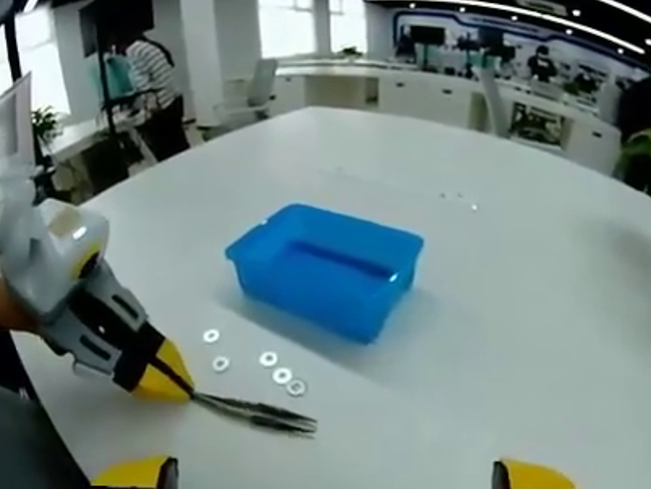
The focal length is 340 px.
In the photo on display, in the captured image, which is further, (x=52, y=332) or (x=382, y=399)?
(x=382, y=399)

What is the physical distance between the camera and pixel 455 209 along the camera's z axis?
509 millimetres

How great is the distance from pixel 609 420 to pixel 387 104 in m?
2.83

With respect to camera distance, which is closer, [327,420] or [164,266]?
[327,420]

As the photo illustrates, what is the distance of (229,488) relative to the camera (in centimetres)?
18.5

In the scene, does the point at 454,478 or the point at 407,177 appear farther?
the point at 407,177

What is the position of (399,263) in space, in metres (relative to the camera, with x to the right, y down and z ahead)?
(0.079, 0.019, 0.362)

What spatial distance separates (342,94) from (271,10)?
255.4 centimetres

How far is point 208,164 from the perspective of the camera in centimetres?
73.9

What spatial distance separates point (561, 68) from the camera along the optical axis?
3500mm

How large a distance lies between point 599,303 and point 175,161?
0.90 m

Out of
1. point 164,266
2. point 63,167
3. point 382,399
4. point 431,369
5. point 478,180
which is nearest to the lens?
point 382,399

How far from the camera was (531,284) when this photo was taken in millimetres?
356

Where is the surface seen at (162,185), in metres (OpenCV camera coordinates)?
(-0.338, -0.133, 0.657)

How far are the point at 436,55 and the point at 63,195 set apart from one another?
512.3 cm

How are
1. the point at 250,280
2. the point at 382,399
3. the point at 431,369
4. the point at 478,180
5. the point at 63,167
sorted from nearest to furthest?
the point at 382,399, the point at 431,369, the point at 250,280, the point at 478,180, the point at 63,167

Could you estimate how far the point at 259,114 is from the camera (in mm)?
2332

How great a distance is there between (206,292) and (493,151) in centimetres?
77.2

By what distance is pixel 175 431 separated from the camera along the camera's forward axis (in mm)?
222

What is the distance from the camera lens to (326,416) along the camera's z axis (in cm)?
23.4

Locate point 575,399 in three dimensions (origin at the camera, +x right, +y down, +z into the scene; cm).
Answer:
(22.5, 12.8, 22.2)

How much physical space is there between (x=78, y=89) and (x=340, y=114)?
4.04 meters

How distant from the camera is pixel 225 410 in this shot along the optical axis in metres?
0.24
